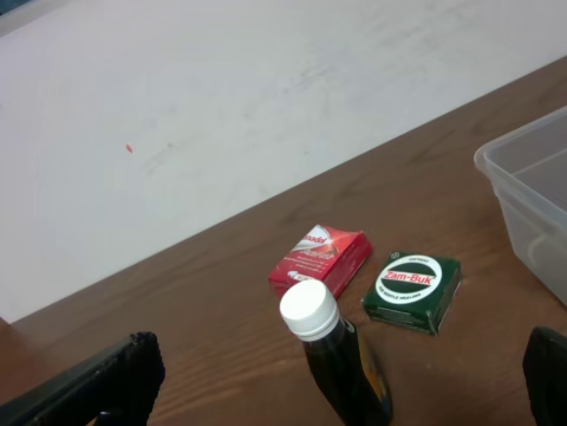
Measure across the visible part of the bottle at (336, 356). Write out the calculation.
Real span ≈ 3.6 cm
Endpoints: (310, 370), (363, 342)
Span in the image = √((363 - 310)² + (370 - 342)²) = 60 px
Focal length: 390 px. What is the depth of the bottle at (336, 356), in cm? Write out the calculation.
Depth = focal length · real span / span in the image = 390 · 3.6 / 60 = 23.4 cm
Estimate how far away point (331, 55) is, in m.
0.57
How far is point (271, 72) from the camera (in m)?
0.56
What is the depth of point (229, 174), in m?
0.62
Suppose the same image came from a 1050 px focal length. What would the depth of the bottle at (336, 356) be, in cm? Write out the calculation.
Depth = focal length · real span / span in the image = 1050 · 3.6 / 60 = 63.0 cm
